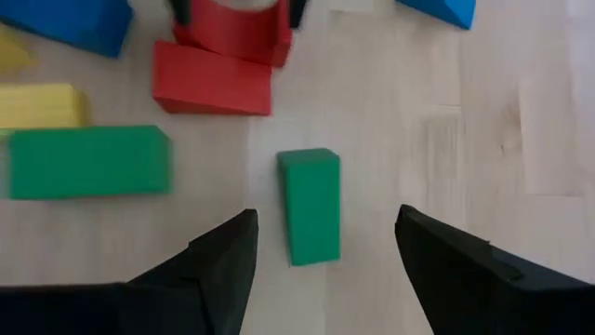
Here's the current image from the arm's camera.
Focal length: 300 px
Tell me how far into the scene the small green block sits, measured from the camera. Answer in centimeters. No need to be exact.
16 cm from the camera.
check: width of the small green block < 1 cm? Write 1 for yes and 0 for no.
0
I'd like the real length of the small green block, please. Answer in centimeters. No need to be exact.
My estimate is 6 cm.
